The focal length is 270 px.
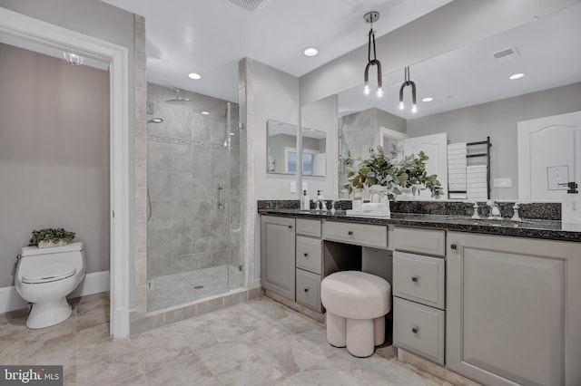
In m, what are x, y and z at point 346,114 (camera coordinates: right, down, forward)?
(0.58, -0.81, 2.80)

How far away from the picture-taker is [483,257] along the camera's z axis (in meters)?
1.37

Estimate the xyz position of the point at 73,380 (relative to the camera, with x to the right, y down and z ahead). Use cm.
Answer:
(-125, 108, 156)

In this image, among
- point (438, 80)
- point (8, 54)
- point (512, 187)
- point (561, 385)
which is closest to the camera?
point (561, 385)

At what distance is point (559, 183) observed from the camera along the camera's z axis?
1.57m

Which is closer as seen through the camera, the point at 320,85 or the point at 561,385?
the point at 561,385

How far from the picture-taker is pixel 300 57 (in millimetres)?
2787

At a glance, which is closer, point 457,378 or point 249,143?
point 457,378

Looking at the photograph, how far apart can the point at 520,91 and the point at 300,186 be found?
2.08m

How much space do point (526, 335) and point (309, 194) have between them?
2.22m

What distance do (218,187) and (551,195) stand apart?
126 inches

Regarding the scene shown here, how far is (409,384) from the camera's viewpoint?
152 cm

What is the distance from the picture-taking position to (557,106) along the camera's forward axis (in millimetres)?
1610

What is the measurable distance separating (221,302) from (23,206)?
2.11 meters

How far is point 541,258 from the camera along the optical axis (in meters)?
1.21

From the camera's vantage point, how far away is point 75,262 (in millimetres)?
2568

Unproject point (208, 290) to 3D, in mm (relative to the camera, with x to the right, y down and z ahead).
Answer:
(-856, 1017, 2826)

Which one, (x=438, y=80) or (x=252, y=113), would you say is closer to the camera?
(x=438, y=80)

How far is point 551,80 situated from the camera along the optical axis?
162cm

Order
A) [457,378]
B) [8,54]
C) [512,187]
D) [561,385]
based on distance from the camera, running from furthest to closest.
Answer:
[8,54]
[512,187]
[457,378]
[561,385]

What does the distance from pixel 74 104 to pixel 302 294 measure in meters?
3.06

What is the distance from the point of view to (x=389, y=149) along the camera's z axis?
233 cm

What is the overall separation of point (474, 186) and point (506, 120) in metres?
0.47
